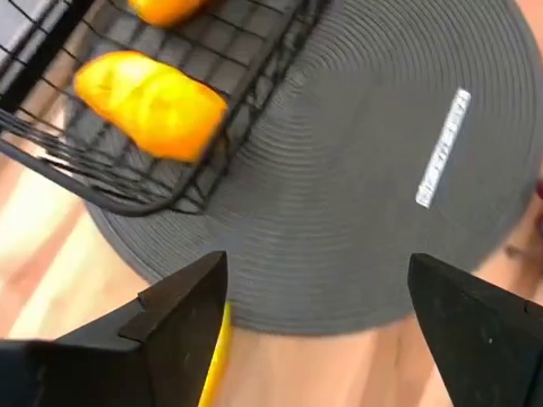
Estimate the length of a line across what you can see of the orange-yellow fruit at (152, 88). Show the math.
Real size ~ 5.4 cm
Endpoints: (127, 135), (167, 64)
Size in pixels = sqrt((167 - 127)**2 + (135 - 64)**2) = 81 px
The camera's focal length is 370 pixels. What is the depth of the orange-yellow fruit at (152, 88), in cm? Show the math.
Distance from the camera = focal length * real size / size in pixels = 370 * 5.4 / 81 = 24.7 cm
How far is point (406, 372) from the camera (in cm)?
23.4
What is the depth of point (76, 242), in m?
0.262
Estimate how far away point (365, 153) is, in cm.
26.9
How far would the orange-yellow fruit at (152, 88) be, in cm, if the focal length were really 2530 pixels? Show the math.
Distance from the camera = focal length * real size / size in pixels = 2530 * 5.4 / 81 = 168.7 cm
